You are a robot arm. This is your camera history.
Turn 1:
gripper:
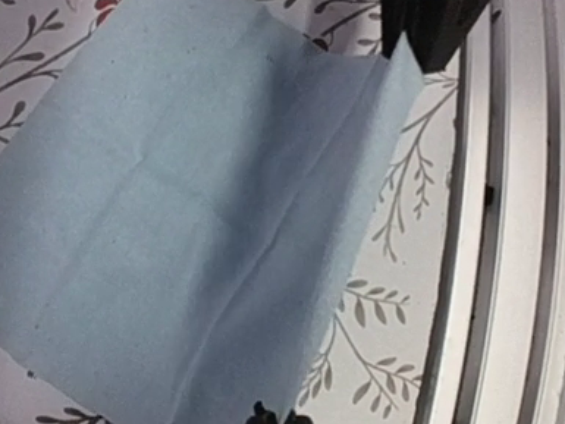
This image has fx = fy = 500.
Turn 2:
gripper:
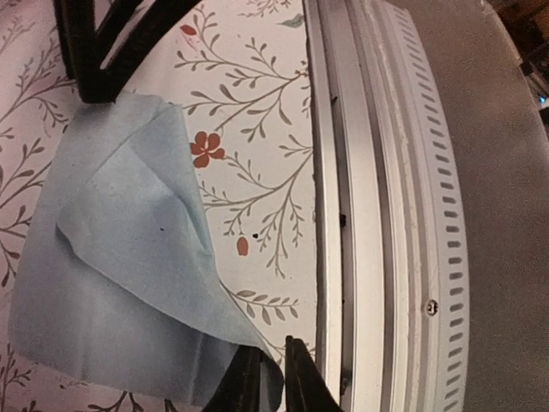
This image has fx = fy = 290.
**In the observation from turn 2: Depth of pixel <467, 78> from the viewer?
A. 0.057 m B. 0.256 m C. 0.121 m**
B.

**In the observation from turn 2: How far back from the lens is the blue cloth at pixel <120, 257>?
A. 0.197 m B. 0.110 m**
B.

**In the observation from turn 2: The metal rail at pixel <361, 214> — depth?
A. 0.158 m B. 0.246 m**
A.

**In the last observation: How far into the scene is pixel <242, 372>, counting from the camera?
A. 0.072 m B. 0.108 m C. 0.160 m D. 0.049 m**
A.

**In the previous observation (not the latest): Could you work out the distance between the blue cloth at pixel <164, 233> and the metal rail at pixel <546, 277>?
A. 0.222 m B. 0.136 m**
B.

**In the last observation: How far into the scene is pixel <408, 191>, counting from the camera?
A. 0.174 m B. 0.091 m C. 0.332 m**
A.

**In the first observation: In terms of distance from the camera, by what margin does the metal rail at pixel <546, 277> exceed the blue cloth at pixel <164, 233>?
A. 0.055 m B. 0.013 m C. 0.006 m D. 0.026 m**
D.

